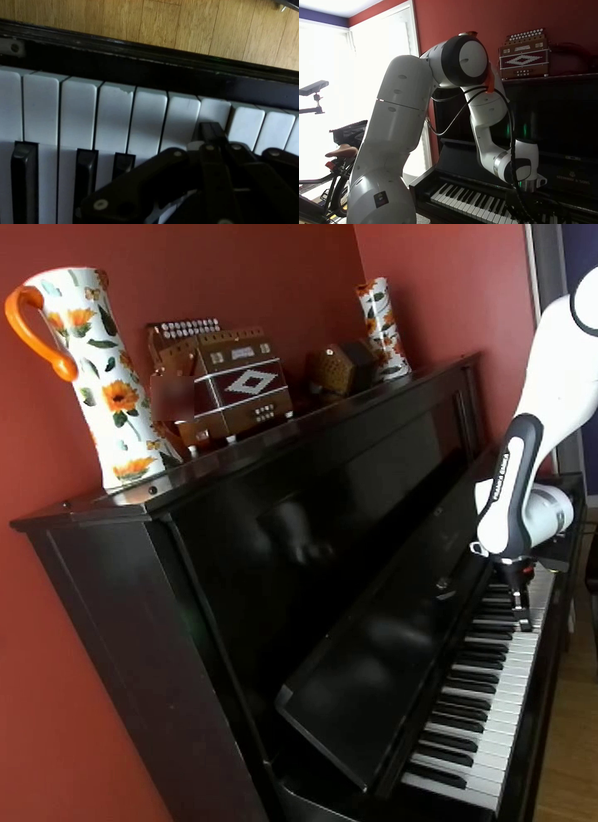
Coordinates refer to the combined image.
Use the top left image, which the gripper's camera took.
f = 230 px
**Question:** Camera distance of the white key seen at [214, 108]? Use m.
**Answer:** It's 0.158 metres away.

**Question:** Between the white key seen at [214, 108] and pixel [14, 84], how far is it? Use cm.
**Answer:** Around 13.3 centimetres, point to point.

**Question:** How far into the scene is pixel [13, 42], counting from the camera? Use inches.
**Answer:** That's 6.5 inches.

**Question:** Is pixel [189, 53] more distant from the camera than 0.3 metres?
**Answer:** No.

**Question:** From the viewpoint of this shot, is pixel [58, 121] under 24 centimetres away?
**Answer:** Yes.

